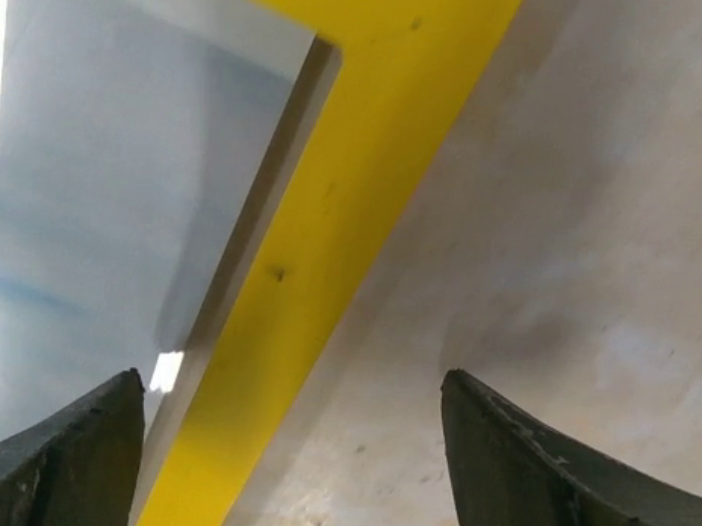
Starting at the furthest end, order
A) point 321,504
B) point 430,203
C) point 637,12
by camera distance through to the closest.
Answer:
point 321,504 → point 430,203 → point 637,12

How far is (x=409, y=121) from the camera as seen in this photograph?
4.88 inches

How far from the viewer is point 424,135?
12.5 cm

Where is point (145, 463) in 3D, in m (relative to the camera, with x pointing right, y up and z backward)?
(-0.058, -0.056, -0.178)

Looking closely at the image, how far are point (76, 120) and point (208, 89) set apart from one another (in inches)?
1.14

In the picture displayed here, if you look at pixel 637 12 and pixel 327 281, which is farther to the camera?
pixel 327 281

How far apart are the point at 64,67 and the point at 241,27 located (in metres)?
0.037

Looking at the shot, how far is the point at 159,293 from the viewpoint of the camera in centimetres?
15.0

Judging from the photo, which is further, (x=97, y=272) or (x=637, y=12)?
(x=97, y=272)

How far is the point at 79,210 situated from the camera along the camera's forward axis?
141 mm

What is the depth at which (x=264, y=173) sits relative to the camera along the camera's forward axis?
0.438 feet

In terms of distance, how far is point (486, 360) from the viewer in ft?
0.497

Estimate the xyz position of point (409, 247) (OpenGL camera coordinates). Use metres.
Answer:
(0.012, 0.003, -0.139)

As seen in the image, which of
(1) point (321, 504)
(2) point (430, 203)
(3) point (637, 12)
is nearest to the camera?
(3) point (637, 12)

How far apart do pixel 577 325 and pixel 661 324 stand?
17mm

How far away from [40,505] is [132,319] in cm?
7.4

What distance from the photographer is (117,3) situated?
0.119 m

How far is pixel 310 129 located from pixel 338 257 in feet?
0.090

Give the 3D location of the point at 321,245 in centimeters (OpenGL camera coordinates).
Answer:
(-0.6, 0.4, -13.7)

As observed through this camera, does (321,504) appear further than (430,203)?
Yes

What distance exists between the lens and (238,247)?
142 millimetres

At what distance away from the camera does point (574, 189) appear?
0.130 m

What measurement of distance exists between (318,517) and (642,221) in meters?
0.117
